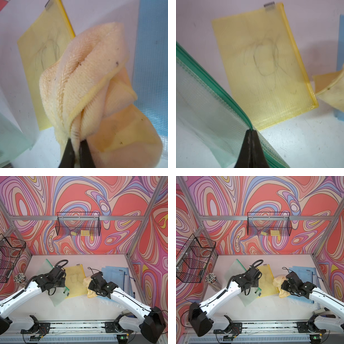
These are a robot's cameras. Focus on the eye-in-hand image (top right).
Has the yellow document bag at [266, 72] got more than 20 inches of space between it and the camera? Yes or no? no
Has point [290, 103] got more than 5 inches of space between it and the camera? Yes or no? yes
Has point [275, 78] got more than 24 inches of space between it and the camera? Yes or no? no
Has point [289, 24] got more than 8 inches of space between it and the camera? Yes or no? yes
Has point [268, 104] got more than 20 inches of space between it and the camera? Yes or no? no
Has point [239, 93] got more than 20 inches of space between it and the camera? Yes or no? no
